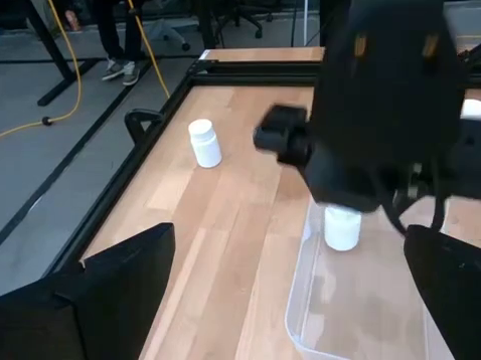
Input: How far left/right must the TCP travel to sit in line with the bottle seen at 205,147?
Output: Left: 8 centimeters.
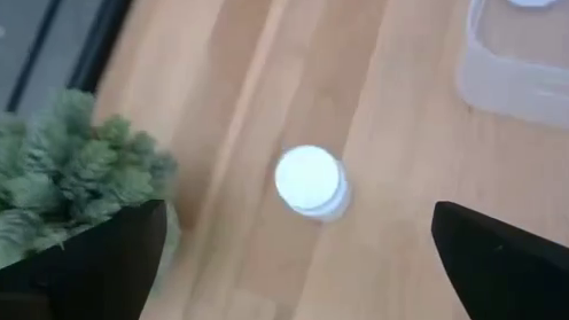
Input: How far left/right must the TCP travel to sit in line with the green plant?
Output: Left: 11 centimeters.
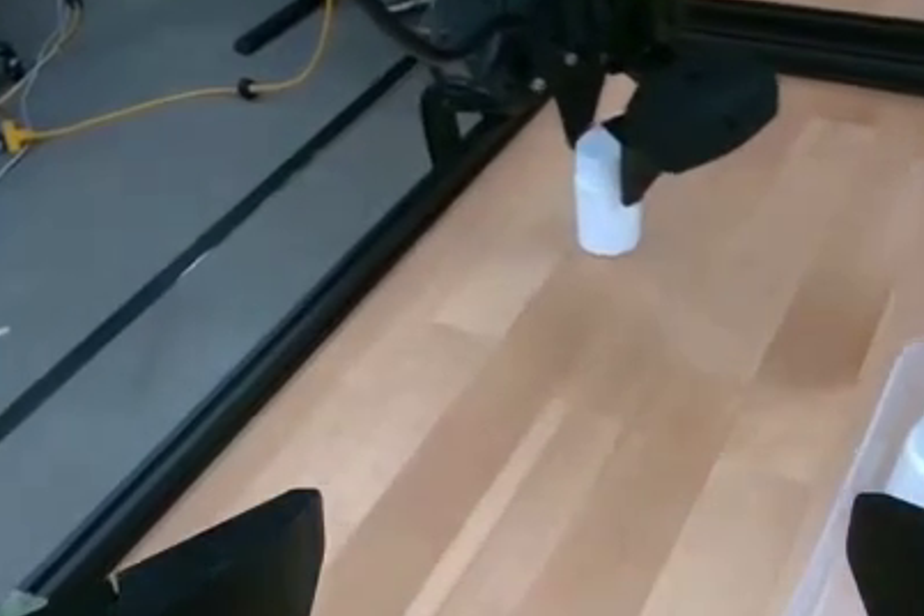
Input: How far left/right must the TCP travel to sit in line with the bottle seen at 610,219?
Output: Right: 6 centimeters.
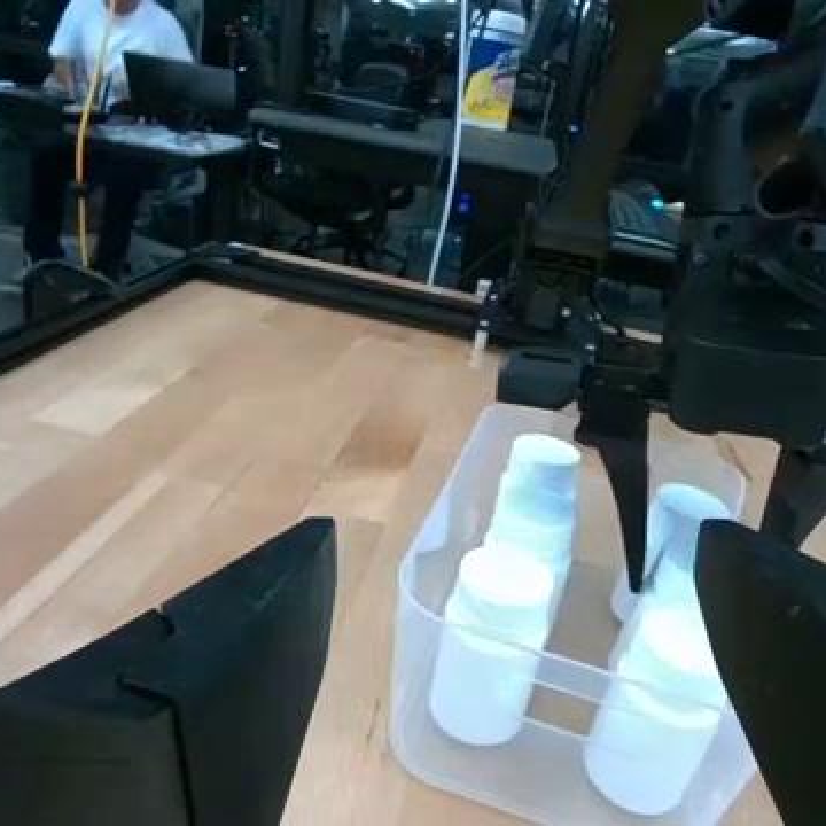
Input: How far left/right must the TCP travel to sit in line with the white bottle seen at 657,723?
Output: Right: 6 centimeters.
